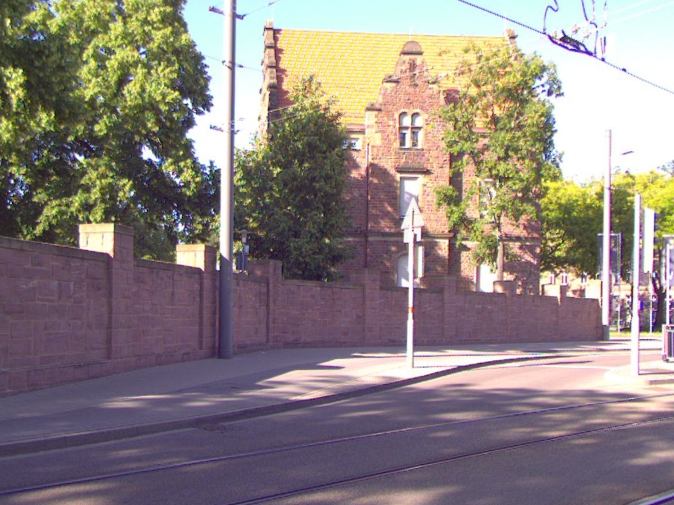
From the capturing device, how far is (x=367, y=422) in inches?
363

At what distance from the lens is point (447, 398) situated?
38.3 feet

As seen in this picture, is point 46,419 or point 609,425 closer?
point 46,419

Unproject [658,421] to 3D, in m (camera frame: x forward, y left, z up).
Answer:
(10.09, -4.34, -2.25)

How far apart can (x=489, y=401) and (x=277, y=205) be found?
16.3 meters

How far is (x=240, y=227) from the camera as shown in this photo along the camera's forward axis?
25.0 m

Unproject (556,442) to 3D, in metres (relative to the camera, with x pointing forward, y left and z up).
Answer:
(8.25, -2.47, -2.10)

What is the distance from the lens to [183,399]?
9.60 m

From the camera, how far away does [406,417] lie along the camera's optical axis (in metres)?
9.76

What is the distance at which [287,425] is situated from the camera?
8.66 metres

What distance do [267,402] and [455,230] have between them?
33.1 m

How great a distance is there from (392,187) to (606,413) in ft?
113

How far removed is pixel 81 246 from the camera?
11.7 m

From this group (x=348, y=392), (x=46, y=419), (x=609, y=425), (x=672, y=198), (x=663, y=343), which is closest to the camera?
(x=46, y=419)

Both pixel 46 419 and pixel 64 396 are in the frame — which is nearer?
pixel 46 419

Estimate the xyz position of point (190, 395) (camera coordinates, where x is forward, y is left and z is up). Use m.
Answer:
(10.05, 2.19, -2.05)

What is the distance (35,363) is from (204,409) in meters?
3.13

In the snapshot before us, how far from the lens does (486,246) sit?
1668 inches

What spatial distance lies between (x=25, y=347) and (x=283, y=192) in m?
16.8

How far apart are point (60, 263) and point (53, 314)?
84 cm

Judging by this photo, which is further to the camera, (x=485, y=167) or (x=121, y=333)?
(x=485, y=167)

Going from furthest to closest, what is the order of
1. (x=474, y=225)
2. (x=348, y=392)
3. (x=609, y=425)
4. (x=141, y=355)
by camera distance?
(x=474, y=225), (x=141, y=355), (x=348, y=392), (x=609, y=425)

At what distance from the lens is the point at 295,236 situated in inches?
1004
